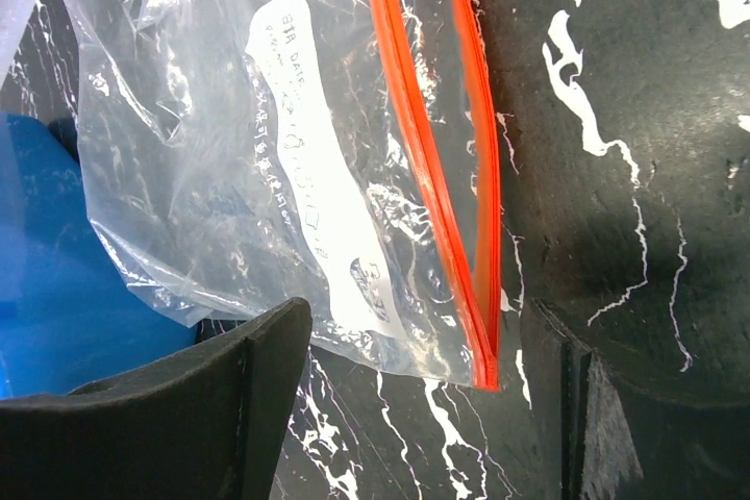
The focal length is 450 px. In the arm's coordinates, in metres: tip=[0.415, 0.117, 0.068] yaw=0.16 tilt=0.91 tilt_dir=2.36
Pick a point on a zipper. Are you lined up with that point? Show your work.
Zipper: pixel (476, 299)
Going straight down, the gripper lands at: (429, 300)
Gap right in the picture ≈ 0.016 m
Gap up in the picture ≈ 0.001 m
Picture right, in the arm's axes = (cos(yaw), sin(yaw)) = (cos(0.16), sin(0.16)) = (0.987, 0.159)
Picture up, in the arm's axes = (-sin(yaw), cos(yaw)) = (-0.159, 0.987)
Move = gap right × picture right + gap up × picture up = 0.016 × (0.987, 0.159) + 0.001 × (-0.159, 0.987) = (0.016, 0.004) m
Target = tip + move = (0.415, 0.117) + (0.016, 0.004) = (0.431, 0.121) m
Distance to move = √(0.016² + 0.004²) = 0.016 m
Lined up (within 0.02 m)? 0.016 < 0.02, so yes
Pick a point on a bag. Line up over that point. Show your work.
Bag: pixel (290, 155)
Going straight down, the gripper lands at: (429, 300)
Gap right in the picture ≈ -0.078 m
Gap up in the picture ≈ 0.050 m
Picture right, in the arm's axes = (cos(yaw), sin(yaw)) = (cos(0.16), sin(0.16)) = (0.987, 0.159)
Picture up, in the arm's axes = (-sin(yaw), cos(yaw)) = (-0.159, 0.987)
Move = gap right × picture right + gap up × picture up = -0.078 × (0.987, 0.159) + 0.050 × (-0.159, 0.987) = (-0.085, 0.037) m
Target = tip + move = (0.415, 0.117) + (-0.085, 0.037) = (0.330, 0.154) m
Distance to move = √((-0.085)² + 0.037²) = 0.093 m
Lined up before the move (within 0.02 m)? 0.093 ≥ 0.02, so no
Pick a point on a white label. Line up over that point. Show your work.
White label: pixel (342, 239)
Going straight down, the gripper lands at: (429, 300)
Gap right in the picture ≈ -0.044 m
Gap up in the picture ≈ 0.017 m
Picture right, in the arm's axes = (cos(yaw), sin(yaw)) = (cos(0.16), sin(0.16)) = (0.987, 0.159)
Picture up, in the arm's axes = (-sin(yaw), cos(yaw)) = (-0.159, 0.987)
Move = gap right × picture right + gap up × picture up = -0.044 × (0.987, 0.159) + 0.017 × (-0.159, 0.987) = (-0.046, 0.010) m
Target = tip + move = (0.415, 0.117) + (-0.046, 0.010) = (0.369, 0.127) m
Distance to move = √((-0.046)² + 0.010²) = 0.047 m
Lined up before the move (within 0.02 m)? 0.047 ≥ 0.02, so no
